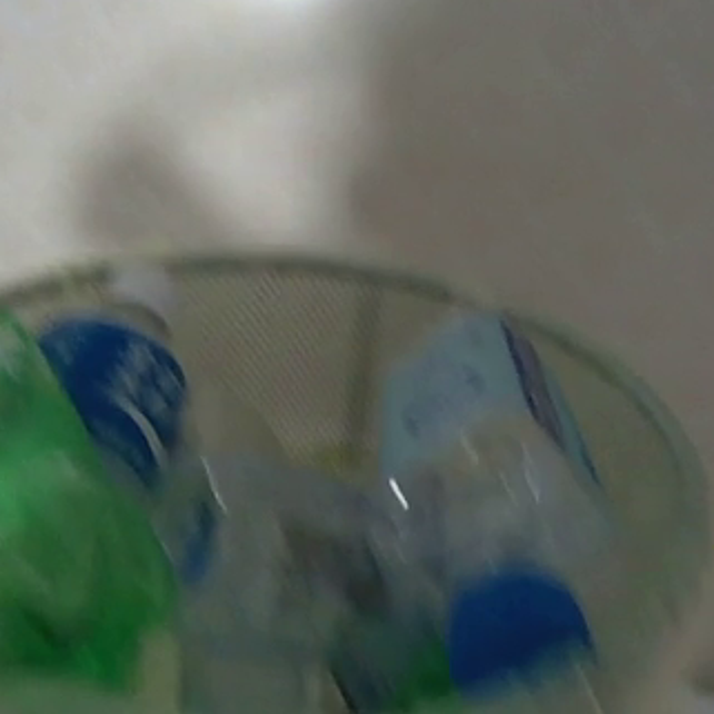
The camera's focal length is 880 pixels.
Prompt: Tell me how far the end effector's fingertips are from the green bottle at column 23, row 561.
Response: Roughly 124 mm.

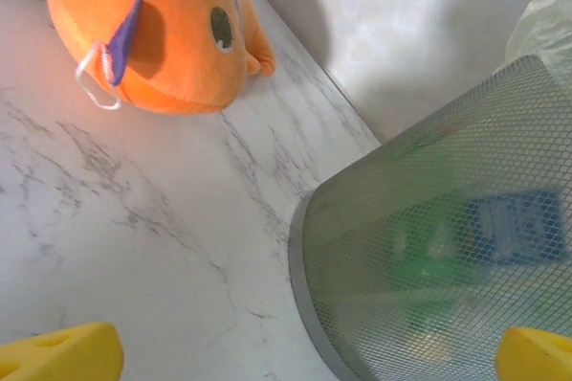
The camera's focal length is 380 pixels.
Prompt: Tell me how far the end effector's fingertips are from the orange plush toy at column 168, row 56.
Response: Roughly 163 mm.

